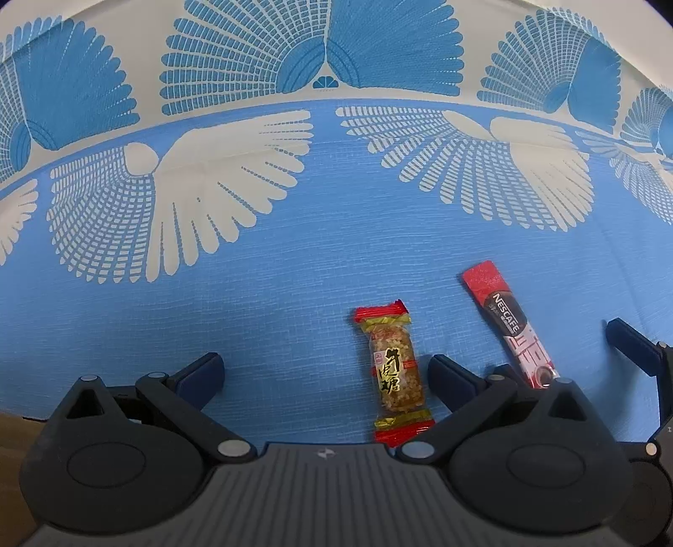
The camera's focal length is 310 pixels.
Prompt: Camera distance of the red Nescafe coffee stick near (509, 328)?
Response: Approximately 15 centimeters.

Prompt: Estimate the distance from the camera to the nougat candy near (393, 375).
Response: I'd estimate 14 centimeters.

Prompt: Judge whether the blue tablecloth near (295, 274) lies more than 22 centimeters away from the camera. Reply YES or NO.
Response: NO

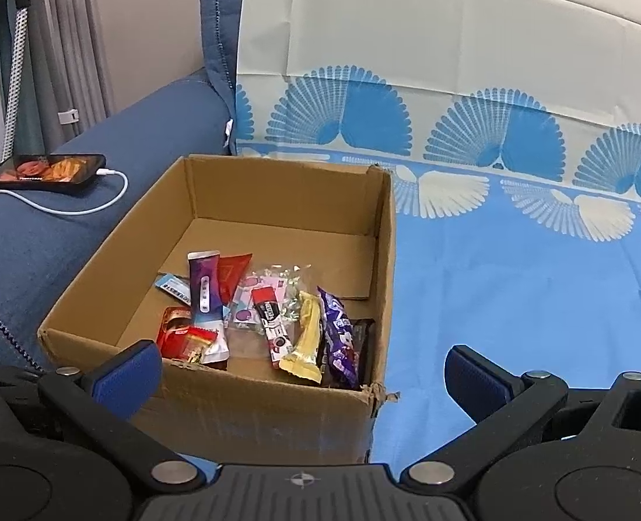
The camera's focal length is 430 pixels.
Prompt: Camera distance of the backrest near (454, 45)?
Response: Approximately 67 centimeters.

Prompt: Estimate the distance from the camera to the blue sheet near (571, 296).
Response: I'd estimate 52 centimeters.

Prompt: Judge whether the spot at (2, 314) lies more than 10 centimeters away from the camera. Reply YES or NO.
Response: YES

